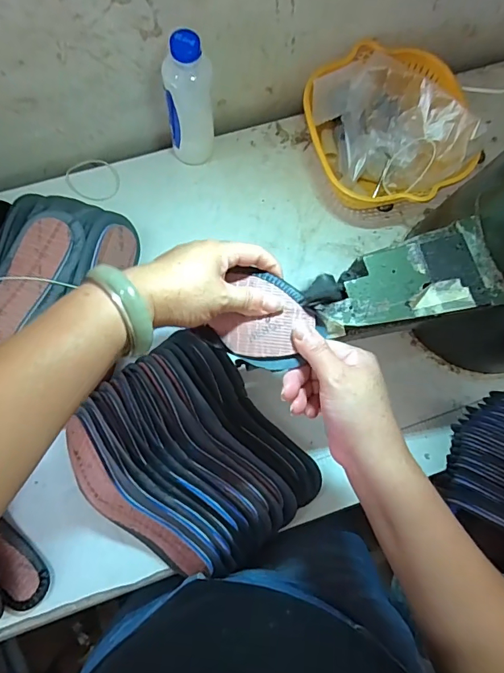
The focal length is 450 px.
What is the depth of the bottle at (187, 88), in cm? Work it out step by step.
Edge pixels: (184, 28), (189, 165)
True size ≈ 16.3 cm
Size in pixels = √((189 - 184)² + (165 - 28)²) = 137 px
Depth = focal length × true size / size in pixels = 450 × 16.3 / 137 = 53.5 cm
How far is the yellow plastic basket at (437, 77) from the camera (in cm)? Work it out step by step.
Edge pixels: (302, 105), (466, 105)
True size ≈ 21.2 cm
Size in pixels = 466 - 302 = 164 px
Depth = focal length × true size / size in pixels = 450 × 21.2 / 164 = 58.2 cm
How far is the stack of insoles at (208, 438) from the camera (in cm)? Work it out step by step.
Edge pixels: (108, 379), (265, 544)
True size ≈ 24.9 cm
Size in pixels = √((265 - 108)² + (544 - 379)²) = 228 px
Depth = focal length × true size / size in pixels = 450 × 24.9 / 228 = 49.1 cm
